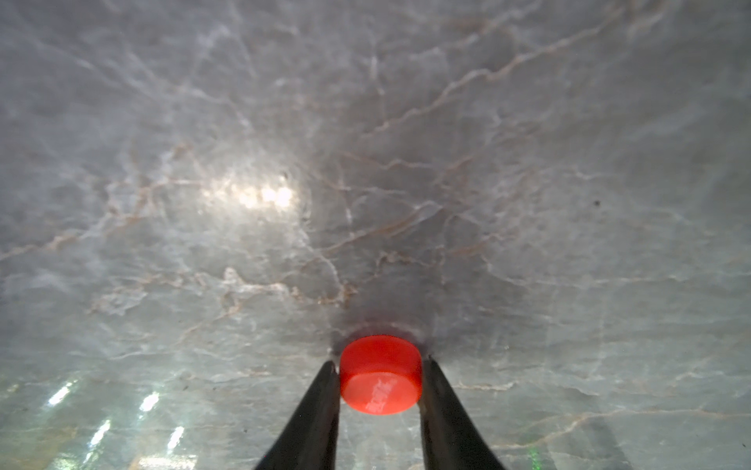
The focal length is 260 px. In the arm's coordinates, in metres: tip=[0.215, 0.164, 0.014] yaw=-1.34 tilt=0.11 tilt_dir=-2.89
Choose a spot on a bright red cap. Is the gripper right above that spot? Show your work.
Bright red cap: pixel (381, 361)
Going straight down, the gripper lands at: (379, 378)
Offset right in the picture: about 0.001 m
Offset up in the picture: about 0.016 m
Picture right, in the arm's axes = (cos(yaw), sin(yaw)) = (cos(-1.34), sin(-1.34)) = (0.229, -0.973)
Picture up, in the arm's axes = (-sin(yaw), cos(yaw)) = (0.973, 0.229)
Move = offset right * picture right + offset up * picture up = 0.001 * (0.229, -0.973) + 0.016 * (0.973, 0.229) = (0.016, 0.003) m
Goal = tip + move = (0.215, 0.164) + (0.016, 0.003) = (0.231, 0.167) m
Length of the move = sqrt(0.016^2 + 0.003^2) = 0.016 m
Lined up (within 0.02 m)? 0.016 < 0.02, so yes
